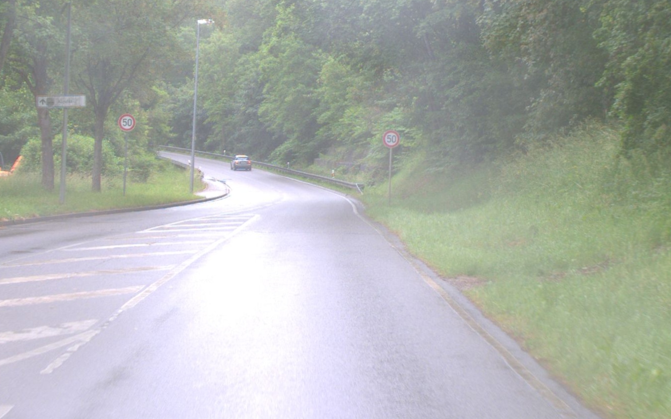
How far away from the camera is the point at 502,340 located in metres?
14.7

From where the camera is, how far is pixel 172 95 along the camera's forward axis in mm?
65350

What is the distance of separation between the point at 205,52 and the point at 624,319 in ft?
165

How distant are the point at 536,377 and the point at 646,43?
2007cm

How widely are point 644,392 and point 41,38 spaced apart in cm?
4239

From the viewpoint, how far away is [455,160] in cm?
7420

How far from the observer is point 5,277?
19724 mm

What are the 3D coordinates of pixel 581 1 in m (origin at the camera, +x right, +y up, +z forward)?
(5.22, 4.38, 36.29)

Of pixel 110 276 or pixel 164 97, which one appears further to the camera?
pixel 164 97

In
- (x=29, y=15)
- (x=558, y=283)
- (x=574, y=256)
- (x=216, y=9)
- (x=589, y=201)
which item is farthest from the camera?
(x=216, y=9)

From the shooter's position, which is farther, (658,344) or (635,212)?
(635,212)

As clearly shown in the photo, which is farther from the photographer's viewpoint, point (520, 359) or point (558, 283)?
point (558, 283)

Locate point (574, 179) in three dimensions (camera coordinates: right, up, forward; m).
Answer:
(4.91, 0.60, 35.32)

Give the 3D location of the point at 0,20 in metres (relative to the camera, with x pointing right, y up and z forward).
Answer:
(-8.59, 4.82, 43.57)

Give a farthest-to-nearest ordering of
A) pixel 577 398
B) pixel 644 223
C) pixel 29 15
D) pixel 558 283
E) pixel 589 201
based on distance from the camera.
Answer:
pixel 29 15 → pixel 589 201 → pixel 644 223 → pixel 558 283 → pixel 577 398

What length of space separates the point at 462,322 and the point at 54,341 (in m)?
4.28

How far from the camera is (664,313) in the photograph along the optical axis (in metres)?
15.8

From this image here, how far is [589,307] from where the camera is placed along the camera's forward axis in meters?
16.7

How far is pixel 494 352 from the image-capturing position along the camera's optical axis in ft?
44.2

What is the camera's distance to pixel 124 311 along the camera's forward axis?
1598 centimetres

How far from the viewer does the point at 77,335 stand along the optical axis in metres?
13.8

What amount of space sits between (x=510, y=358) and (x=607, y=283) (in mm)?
5736

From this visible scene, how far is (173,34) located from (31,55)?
5.08 m
